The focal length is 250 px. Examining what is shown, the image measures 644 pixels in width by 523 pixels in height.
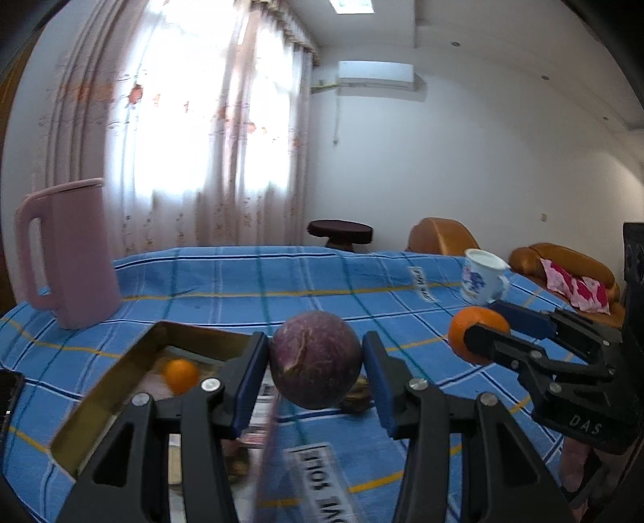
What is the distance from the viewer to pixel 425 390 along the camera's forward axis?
0.071 m

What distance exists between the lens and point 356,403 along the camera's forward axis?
0.627ft

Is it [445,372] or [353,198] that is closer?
[445,372]

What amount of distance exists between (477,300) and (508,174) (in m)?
2.560

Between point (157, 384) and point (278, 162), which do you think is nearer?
point (157, 384)

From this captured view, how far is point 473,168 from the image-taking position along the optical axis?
6.597 feet

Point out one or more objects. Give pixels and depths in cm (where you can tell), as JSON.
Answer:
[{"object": "dark stool", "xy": [339, 231], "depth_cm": 208.2}, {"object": "gold metal tray", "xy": [92, 406]}, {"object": "small orange", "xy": [181, 375], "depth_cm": 18.4}, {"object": "white mug", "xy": [480, 281], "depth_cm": 41.0}, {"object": "round purple fruit", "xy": [317, 370], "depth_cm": 9.5}, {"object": "tall pink jug", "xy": [69, 258]}]

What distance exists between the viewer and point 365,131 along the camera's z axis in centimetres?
223.1

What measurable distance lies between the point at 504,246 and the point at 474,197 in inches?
26.36

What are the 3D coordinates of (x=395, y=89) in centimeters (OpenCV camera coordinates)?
(86.0, -197.7, 195.6)

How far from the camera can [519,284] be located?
0.421m

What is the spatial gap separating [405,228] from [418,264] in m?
2.131

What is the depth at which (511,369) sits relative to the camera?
3.67 inches

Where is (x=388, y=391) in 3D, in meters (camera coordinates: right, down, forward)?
(0.025, 0.040, 0.075)

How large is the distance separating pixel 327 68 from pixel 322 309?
9.590ft

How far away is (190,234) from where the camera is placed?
120.7 centimetres

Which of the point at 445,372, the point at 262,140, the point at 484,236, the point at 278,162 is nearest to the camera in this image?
the point at 445,372

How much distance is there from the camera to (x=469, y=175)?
2050 mm
